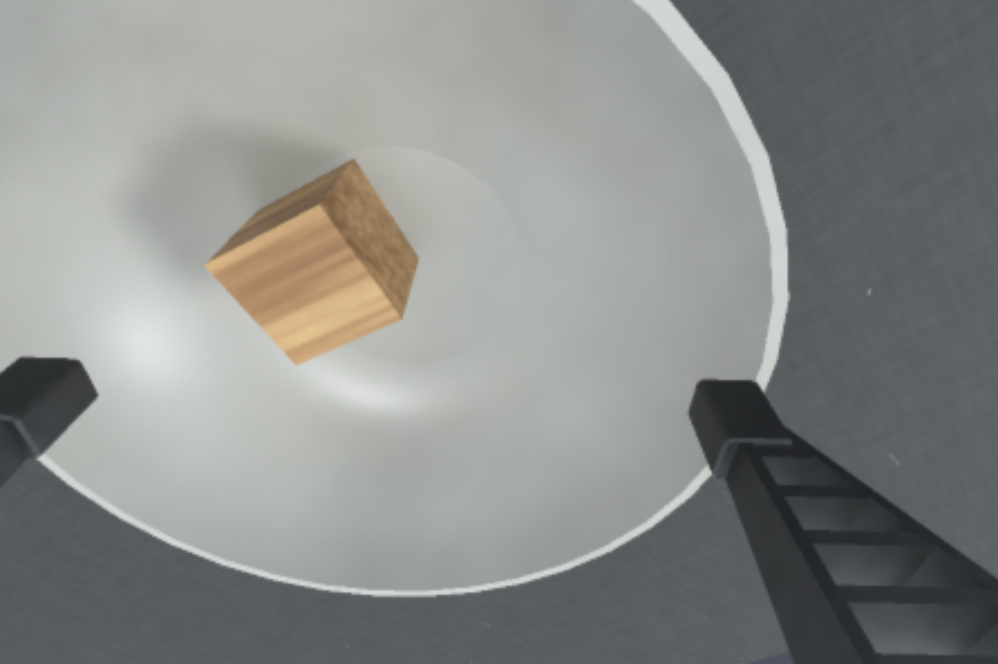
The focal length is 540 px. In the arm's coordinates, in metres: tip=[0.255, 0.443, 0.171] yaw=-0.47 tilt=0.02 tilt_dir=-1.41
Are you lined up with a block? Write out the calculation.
Block: pixel (321, 264)
Where the gripper would land: (439, 211)
Error right in the picture ≈ -0.024 m
Error up in the picture ≈ 0.000 m
Picture right, in the arm's axes = (cos(yaw), sin(yaw)) = (cos(-0.47), sin(-0.47)) = (0.892, -0.453)
Picture up, in the arm's axes = (-sin(yaw), cos(yaw)) = (0.453, 0.892)
Move = error right × picture right + error up × picture up = -0.024 × (0.892, -0.453) + 0.000 × (0.453, 0.892) = (-0.021, 0.011) m
Target = tip + move = (0.255, 0.443) + (-0.021, 0.011) = (0.234, 0.454) m
Length of the move = √((-0.021)² + 0.011²) = 0.024 m
Lined up (within 0.02 m)? 0.024 ≥ 0.02, so no
